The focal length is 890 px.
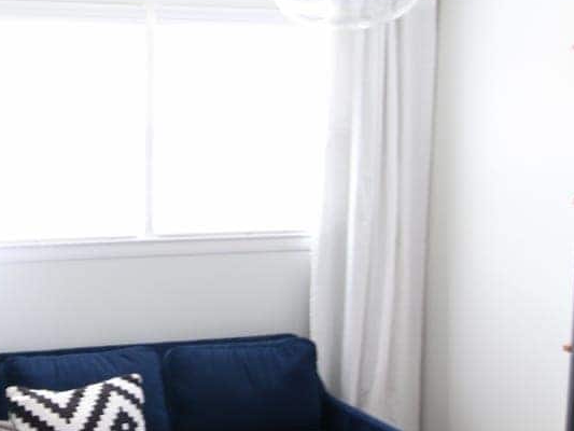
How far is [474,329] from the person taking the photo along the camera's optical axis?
4036 mm

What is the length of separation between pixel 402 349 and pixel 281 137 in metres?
1.11

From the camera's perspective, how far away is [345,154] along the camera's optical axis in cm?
408

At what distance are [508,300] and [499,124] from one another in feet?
2.34

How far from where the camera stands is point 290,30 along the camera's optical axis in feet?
13.3

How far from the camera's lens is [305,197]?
414cm

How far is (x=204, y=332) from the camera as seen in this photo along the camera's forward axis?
3.95 metres

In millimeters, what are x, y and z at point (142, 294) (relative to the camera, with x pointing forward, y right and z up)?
(3802, -622, -341)

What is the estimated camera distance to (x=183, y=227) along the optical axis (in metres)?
3.91

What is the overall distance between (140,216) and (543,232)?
159cm

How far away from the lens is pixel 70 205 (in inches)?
144

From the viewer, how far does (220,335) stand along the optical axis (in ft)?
13.1

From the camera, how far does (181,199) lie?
3.89m

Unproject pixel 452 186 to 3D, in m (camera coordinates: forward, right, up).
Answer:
(4.15, 0.70, 0.12)

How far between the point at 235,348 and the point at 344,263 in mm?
647

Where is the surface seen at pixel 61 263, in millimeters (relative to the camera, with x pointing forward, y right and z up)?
(3618, -934, -199)

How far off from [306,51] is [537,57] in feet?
3.14

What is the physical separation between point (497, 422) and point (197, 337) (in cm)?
129
